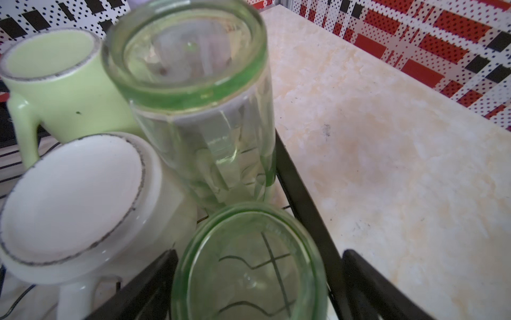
Does the white mug seen at (98, 208) come before or after the image centre in a right-to-left scan?
a) before
b) after
b
A person stands in front of the camera, facing it. Which of their hands, left or right, is nearer to the pale green mug seen at (66, 97)?
a) left
b) right
b
